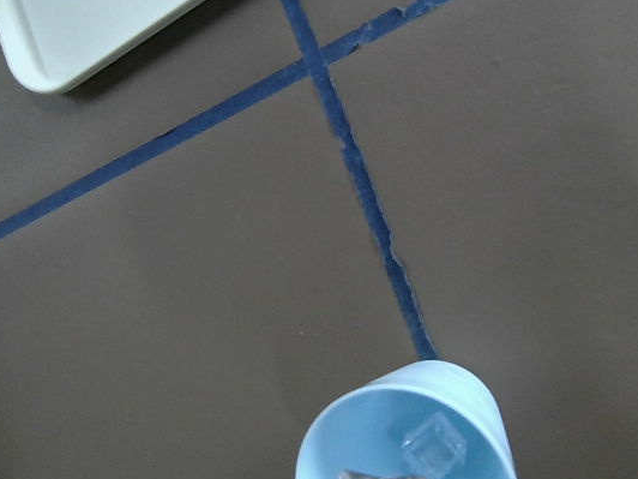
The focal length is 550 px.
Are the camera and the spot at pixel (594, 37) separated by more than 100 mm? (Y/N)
Y
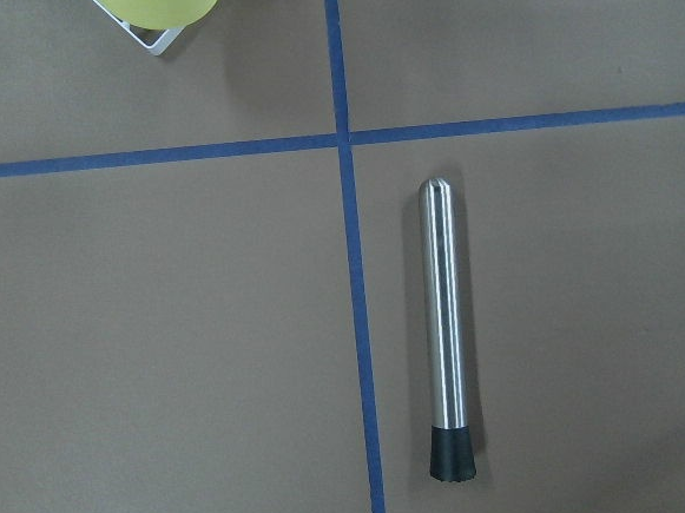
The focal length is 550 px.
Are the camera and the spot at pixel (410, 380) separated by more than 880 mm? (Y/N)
N
